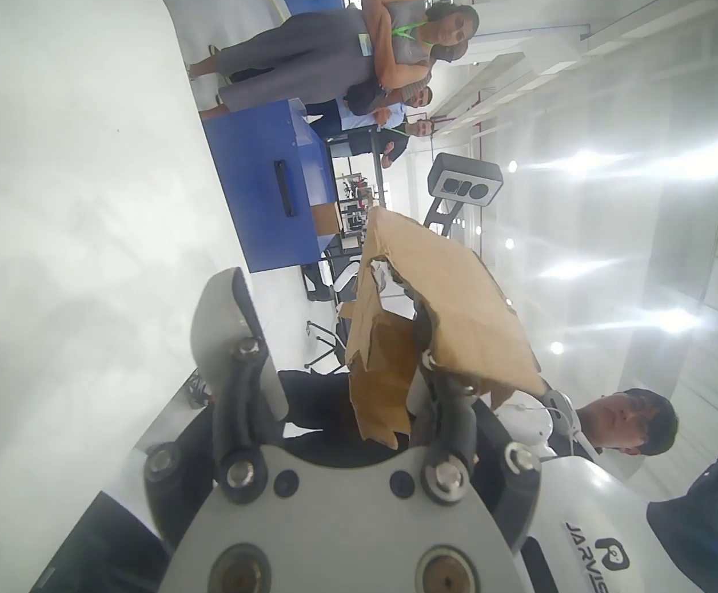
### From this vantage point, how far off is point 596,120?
It's 397.4 centimetres away.

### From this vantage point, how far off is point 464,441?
It's 6.9 centimetres away.

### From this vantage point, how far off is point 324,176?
It's 109.8 centimetres away.

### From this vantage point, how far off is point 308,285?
It's 362.9 centimetres away.

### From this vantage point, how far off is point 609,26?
It's 336.3 centimetres away.

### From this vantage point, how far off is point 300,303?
It's 323.9 centimetres away.

